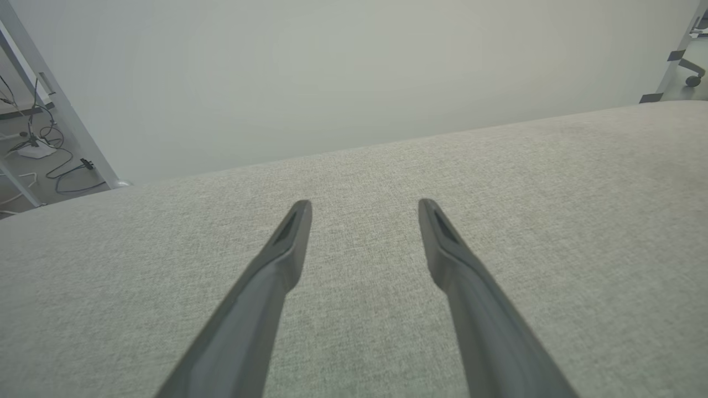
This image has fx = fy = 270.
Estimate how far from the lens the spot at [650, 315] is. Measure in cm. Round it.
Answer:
Approx. 12 cm.
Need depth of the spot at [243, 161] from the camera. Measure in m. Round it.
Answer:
Approx. 0.54 m.
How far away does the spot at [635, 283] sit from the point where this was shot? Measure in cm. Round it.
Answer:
Approx. 13 cm.
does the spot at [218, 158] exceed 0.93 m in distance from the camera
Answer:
No.
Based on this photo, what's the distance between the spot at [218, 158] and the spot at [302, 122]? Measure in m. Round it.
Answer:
Approx. 0.18 m.
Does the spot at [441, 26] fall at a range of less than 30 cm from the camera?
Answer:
No.
